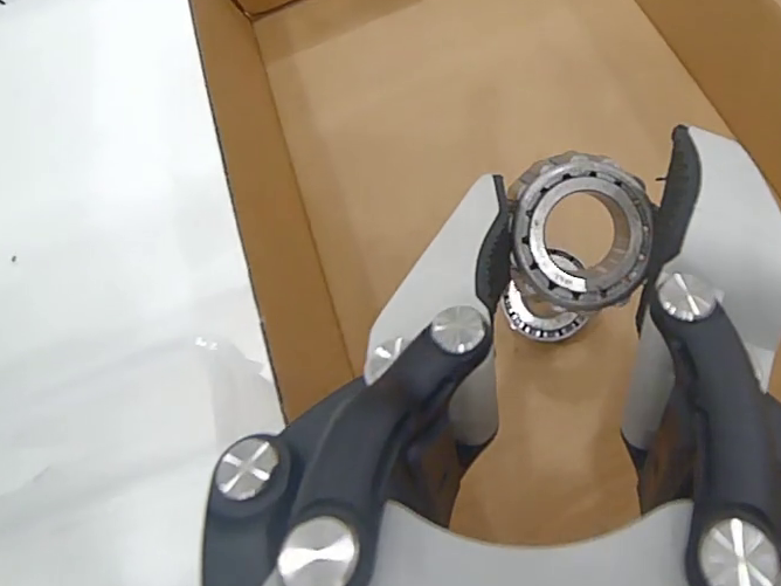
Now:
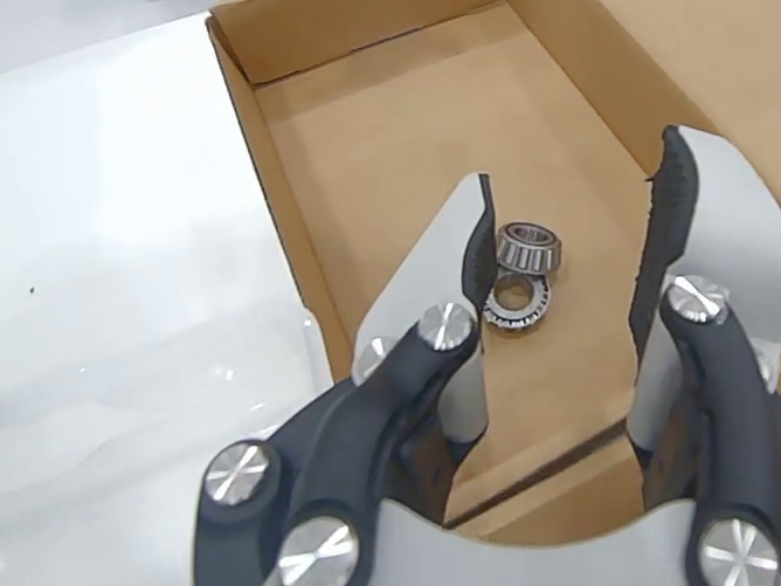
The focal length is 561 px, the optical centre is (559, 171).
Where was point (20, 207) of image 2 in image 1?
[9, 160]
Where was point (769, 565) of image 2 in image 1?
on the gripper
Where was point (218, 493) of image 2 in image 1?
on the gripper
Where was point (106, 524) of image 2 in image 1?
[82, 535]
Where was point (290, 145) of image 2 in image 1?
[290, 89]
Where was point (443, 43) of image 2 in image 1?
out of view
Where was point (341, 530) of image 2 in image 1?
on the gripper
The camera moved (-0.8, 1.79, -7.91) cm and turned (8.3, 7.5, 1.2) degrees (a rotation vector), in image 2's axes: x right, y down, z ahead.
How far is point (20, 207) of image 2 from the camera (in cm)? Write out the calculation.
Same point in image 1: (9, 160)
Lens distortion: too large to triangulate
Estimated depth: about 33.0 cm
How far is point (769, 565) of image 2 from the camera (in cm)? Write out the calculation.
Same point in image 1: it moves with the camera, so can't triangulate
Estimated depth: about 5.4 cm
